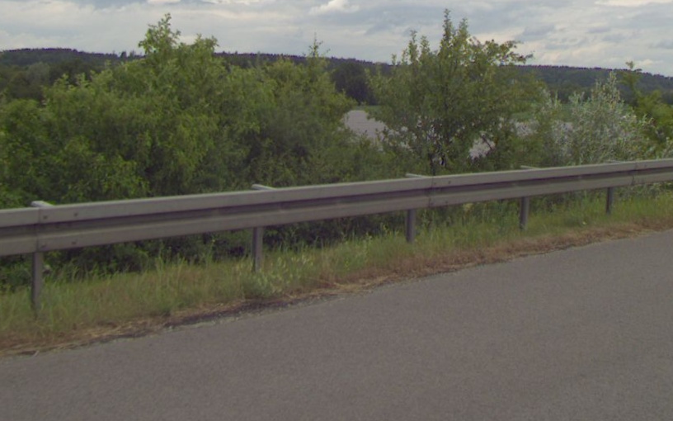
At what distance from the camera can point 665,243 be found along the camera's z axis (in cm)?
881

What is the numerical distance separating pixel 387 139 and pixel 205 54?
537 cm

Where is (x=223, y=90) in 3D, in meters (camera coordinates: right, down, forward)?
(-1.49, -1.51, 10.58)

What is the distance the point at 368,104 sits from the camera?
15.6 metres

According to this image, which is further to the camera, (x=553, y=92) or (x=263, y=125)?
(x=553, y=92)

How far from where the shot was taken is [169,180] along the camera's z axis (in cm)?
924

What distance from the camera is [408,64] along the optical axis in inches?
583

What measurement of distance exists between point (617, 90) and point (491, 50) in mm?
4392

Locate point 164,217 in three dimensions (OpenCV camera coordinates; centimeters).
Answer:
(-129, 5, 611)

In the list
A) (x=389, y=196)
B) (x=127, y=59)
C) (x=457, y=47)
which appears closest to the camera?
(x=389, y=196)

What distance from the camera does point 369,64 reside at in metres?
15.0

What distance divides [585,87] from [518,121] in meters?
3.81

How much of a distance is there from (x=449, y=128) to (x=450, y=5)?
87.0 inches

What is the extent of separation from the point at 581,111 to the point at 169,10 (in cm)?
1034

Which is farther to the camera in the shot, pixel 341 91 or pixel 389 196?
pixel 341 91

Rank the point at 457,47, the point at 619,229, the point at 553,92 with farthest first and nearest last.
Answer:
the point at 553,92
the point at 457,47
the point at 619,229

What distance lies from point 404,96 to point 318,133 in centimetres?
320

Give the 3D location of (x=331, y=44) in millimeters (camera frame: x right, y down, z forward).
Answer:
(-82, -3014, 15254)

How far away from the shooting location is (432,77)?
14.7 meters

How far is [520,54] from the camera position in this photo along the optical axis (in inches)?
626

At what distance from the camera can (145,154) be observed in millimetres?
9556

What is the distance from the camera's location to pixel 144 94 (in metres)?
10.4
